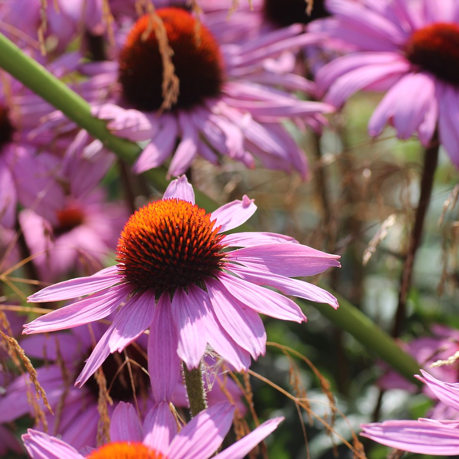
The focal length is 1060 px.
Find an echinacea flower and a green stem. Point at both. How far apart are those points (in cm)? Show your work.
Echinacea flower: at (189, 286), depth ≈ 33.6 cm
Green stem: at (369, 336), depth ≈ 42.3 cm
Difference across the image ≈ 7.5 cm
Depth difference = 42.3 - 33.6 = 8.7 cm
Straight-line distance = √(difference across the image² + depth difference²) = √(7.5² + 8.7²) = 11.5 cm
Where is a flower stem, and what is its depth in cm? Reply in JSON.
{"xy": [416, 232], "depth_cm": 48.5}
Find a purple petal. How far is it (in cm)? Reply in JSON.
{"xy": [428, 437], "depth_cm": 30.3}
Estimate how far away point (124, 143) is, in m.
0.43
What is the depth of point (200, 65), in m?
0.48
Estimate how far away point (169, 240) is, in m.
0.34
